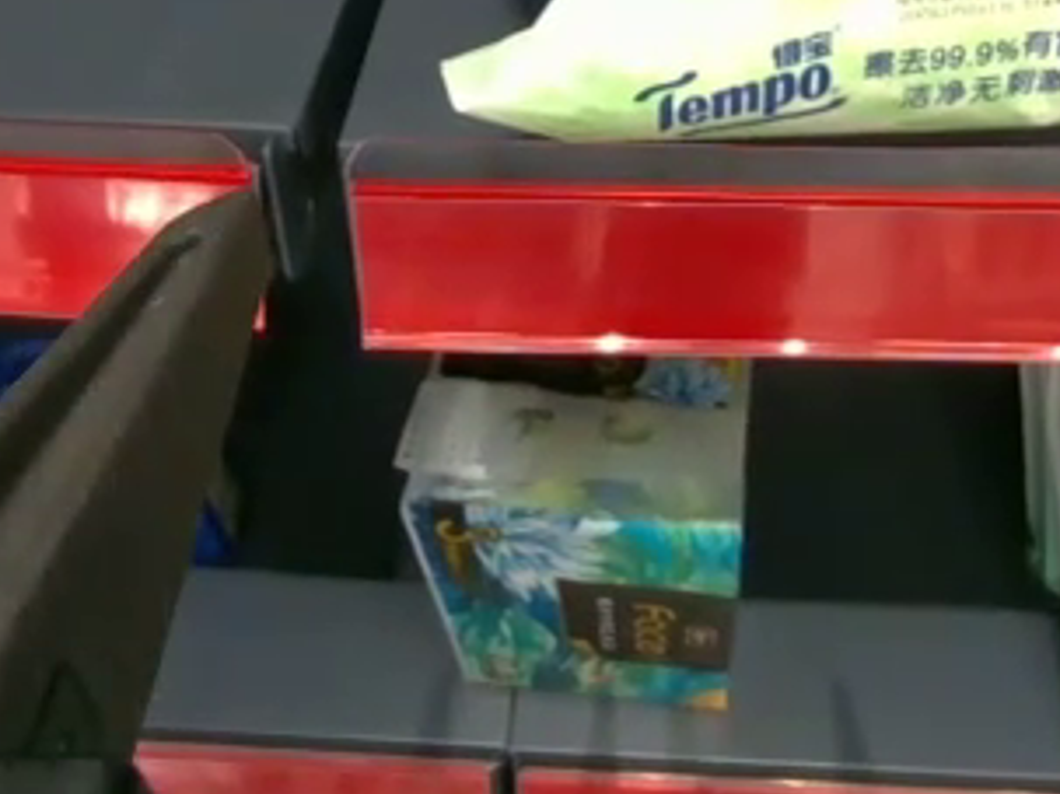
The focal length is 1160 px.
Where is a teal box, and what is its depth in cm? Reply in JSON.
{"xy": [571, 491], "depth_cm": 44.6}
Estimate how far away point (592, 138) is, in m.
0.24
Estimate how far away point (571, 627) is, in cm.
51.9
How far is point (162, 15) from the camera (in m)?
0.28
